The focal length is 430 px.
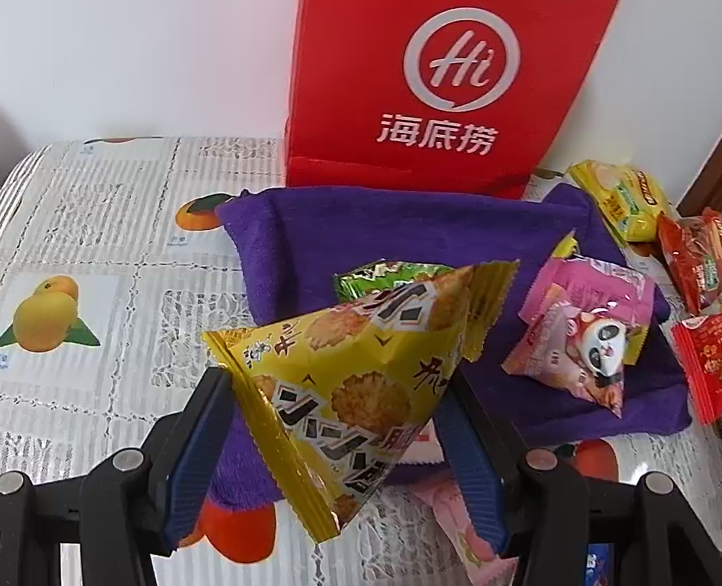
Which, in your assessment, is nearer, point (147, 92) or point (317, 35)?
point (317, 35)

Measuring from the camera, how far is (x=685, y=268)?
0.387 m

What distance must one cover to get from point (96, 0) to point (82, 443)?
1.206 feet

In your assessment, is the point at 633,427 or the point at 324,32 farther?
the point at 633,427

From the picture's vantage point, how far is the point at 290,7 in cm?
31.2

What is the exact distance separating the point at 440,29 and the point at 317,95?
9.8cm

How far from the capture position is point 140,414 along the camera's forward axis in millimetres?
227

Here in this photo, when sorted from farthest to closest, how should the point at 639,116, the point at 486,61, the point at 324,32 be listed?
the point at 639,116, the point at 486,61, the point at 324,32

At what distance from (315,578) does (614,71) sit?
0.571 metres

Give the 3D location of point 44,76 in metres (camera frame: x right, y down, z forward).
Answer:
(-0.319, -0.217, 0.301)

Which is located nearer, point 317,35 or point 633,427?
point 317,35

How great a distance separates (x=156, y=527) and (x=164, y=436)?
0.024m

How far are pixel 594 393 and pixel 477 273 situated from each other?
239mm

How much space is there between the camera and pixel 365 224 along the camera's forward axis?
1.108 feet

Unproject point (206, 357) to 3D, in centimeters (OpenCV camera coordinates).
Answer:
(-9.9, 4.3, 26.0)

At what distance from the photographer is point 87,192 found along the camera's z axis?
1.060ft

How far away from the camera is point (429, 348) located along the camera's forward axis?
0.091m

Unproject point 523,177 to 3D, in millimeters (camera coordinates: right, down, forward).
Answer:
(150, -103, 361)

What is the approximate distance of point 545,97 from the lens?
288 mm

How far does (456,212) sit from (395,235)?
6.0cm

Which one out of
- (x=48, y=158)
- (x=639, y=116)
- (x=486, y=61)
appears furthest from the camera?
(x=639, y=116)

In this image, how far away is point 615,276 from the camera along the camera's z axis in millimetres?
319

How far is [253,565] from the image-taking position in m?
0.192
